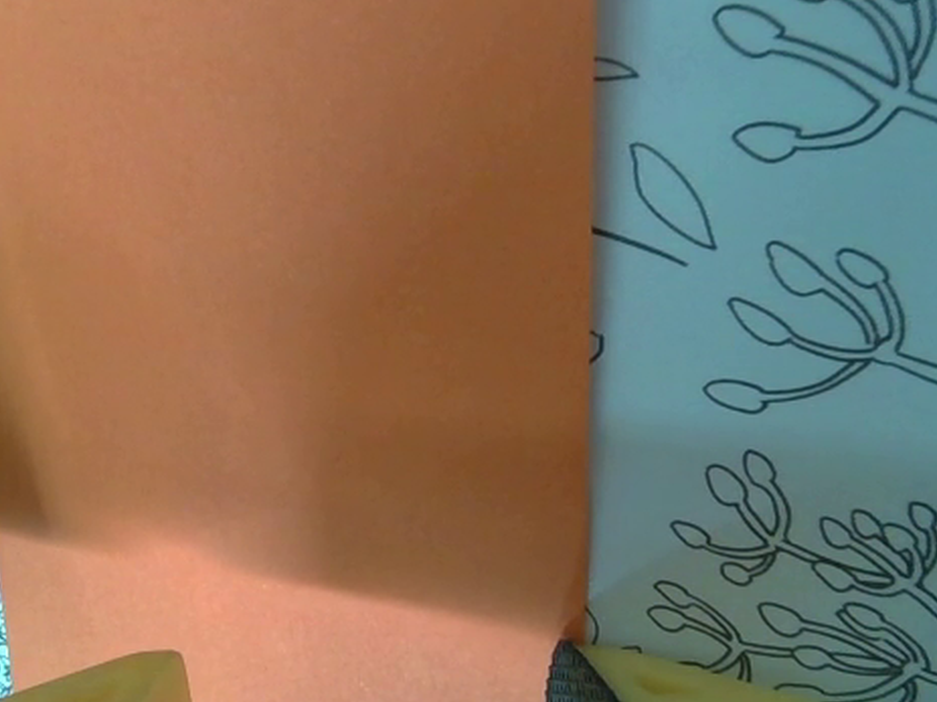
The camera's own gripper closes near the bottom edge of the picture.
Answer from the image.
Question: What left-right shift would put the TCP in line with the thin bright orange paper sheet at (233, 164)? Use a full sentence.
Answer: Relative to the jaws, the side-to-side position of the thin bright orange paper sheet is 0.6 inches to the left.

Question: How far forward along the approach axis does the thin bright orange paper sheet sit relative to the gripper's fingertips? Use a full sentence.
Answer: Only counting the approach direction, the thin bright orange paper sheet is forward of the fingertip plane by 0.8 inches.

